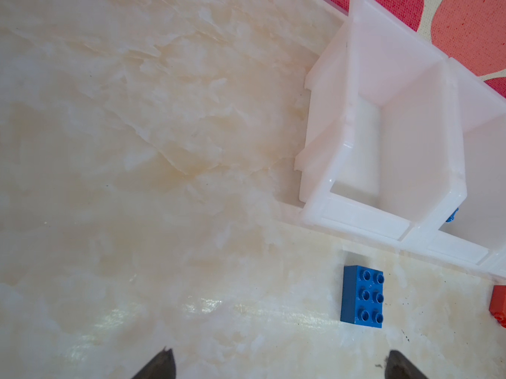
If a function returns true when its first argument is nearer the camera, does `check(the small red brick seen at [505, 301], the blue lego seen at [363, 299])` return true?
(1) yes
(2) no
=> (2) no
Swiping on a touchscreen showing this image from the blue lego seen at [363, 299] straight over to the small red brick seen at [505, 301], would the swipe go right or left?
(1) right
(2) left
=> (1) right
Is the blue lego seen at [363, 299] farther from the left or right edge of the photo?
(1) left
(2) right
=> (1) left
